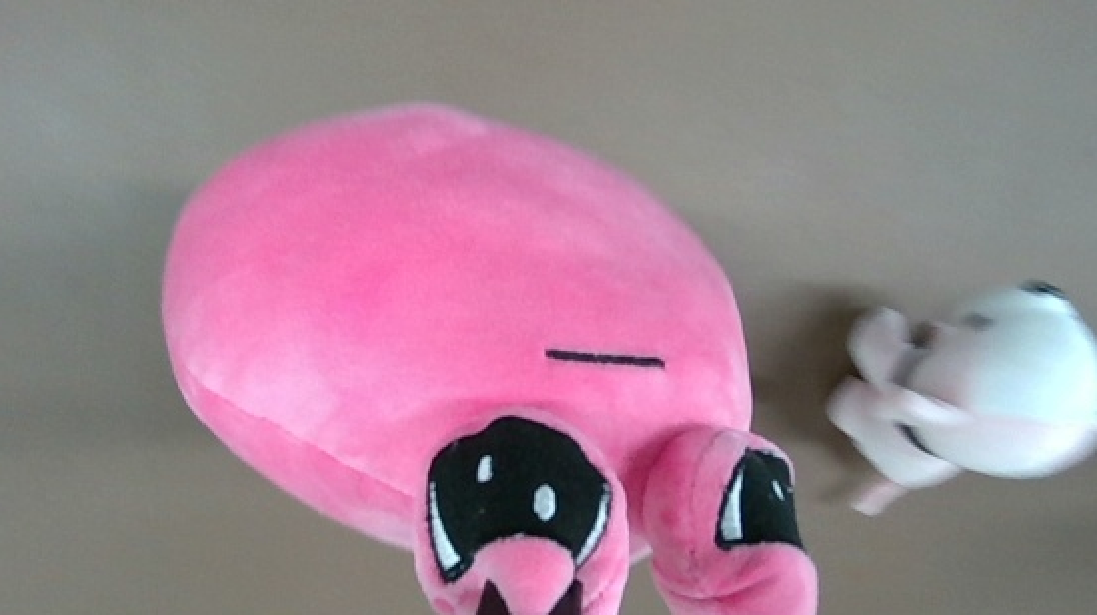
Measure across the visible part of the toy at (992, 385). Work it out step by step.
Actual size ≈ 10.2 cm
Opposite edges: (973, 300), (1012, 475)
Size in pixels = sqrt((1012 - 973)^2 + (475 - 300)^2) = 179 px
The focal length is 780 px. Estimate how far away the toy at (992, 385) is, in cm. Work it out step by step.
Distance from the camera = focal length * actual size / size in pixels = 780 * 10.2 / 179 = 44.4 cm
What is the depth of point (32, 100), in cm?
44.1
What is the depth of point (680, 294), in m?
0.21
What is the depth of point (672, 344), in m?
0.20
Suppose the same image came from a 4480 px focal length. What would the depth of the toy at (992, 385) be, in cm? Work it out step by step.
Distance from the camera = focal length * actual size / size in pixels = 4480 * 10.2 / 179 = 255.3 cm
